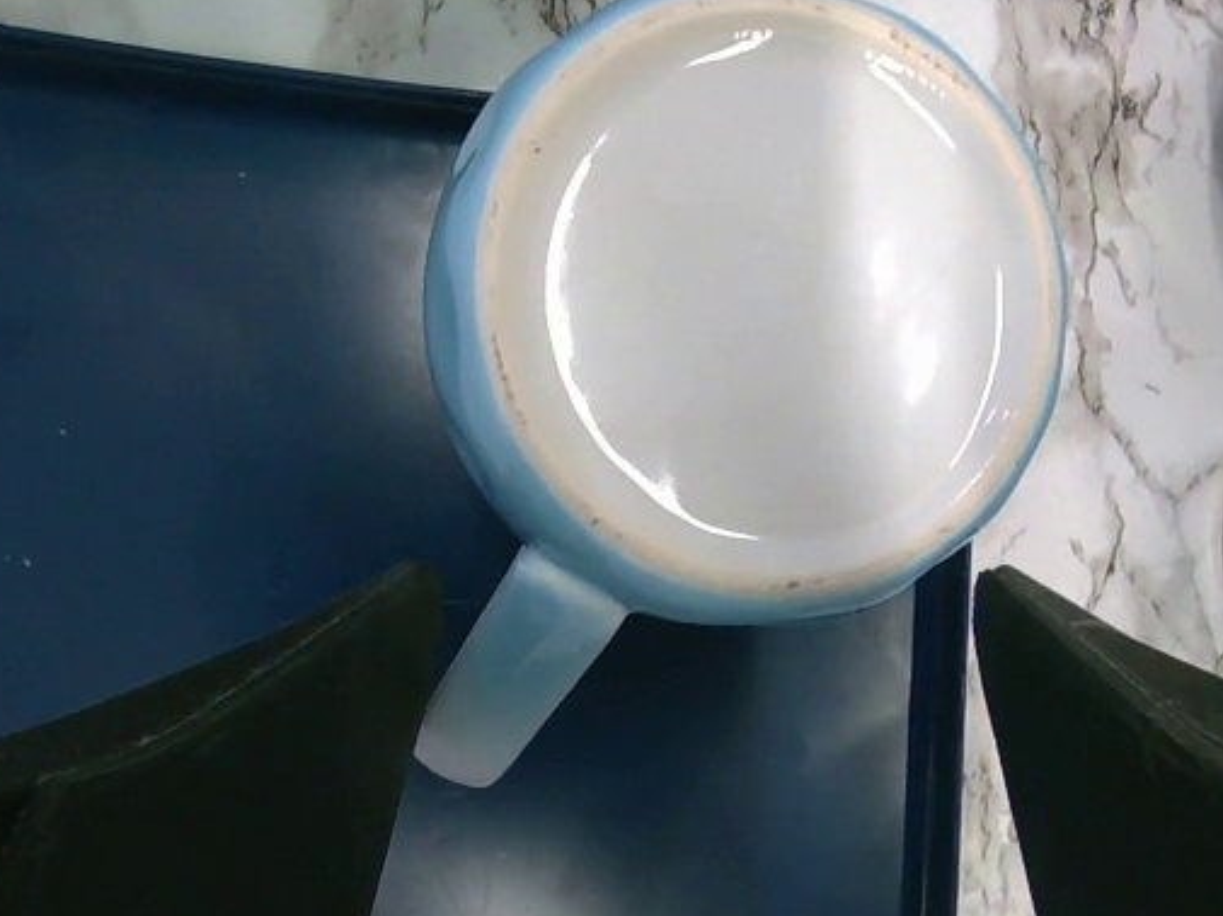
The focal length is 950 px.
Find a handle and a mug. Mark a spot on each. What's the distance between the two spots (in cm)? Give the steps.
Handle: at (541, 628), depth ≈ 11.5 cm
Mug: at (747, 289), depth ≈ 11.2 cm
Difference across the image ≈ 4.8 cm
Depth difference = 11.5 − 11.2 = 0.3 cm
Distance = √(difference across the image² + depth difference²) = √(4.8² + 0.3²) = 4.8 cm
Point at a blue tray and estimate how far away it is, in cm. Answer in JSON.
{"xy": [715, 856], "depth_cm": 20.1}
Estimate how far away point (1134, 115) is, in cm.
22.3
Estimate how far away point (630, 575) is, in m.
0.107
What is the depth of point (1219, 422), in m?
0.229
